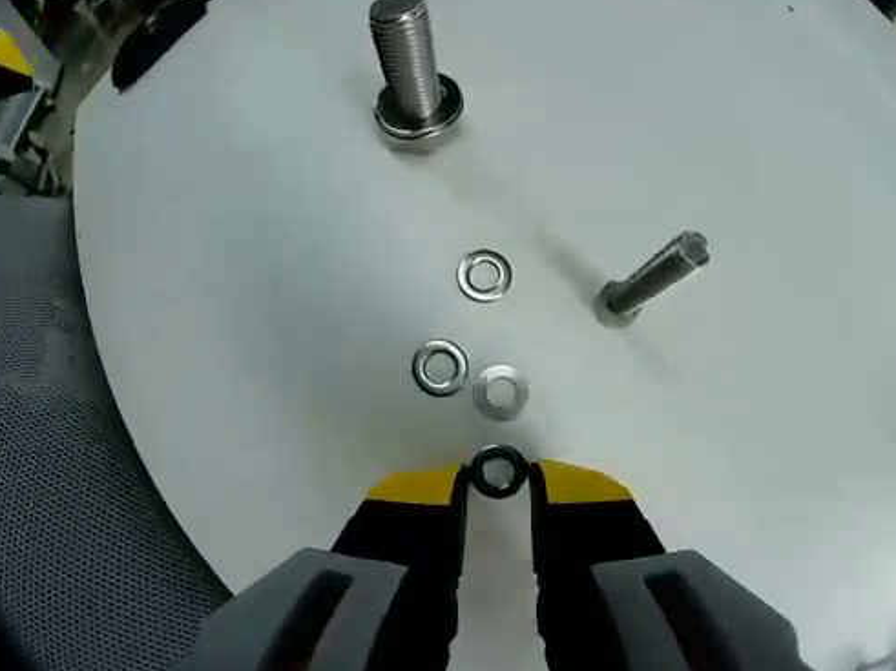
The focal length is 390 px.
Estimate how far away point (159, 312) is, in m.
0.138
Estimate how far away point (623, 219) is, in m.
0.144
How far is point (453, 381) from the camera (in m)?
0.130
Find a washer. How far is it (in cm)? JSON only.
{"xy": [435, 387], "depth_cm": 13.0}
